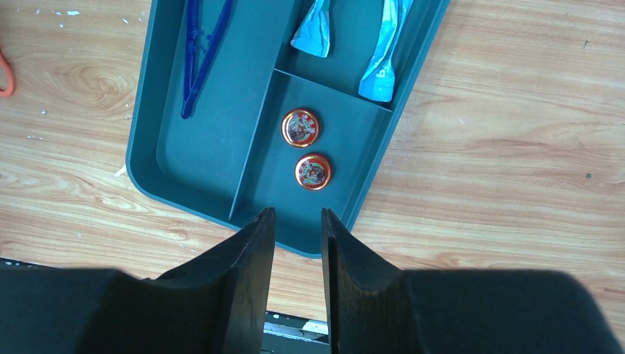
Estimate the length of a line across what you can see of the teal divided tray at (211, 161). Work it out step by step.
True size ~ 15.4 cm
Edge pixels: (146, 41), (391, 133)
Apparent size = sqrt((391 - 146)**2 + (133 - 41)**2) = 262 px
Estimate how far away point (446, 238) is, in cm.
22.6
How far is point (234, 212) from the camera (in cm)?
21.9
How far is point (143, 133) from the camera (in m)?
0.21
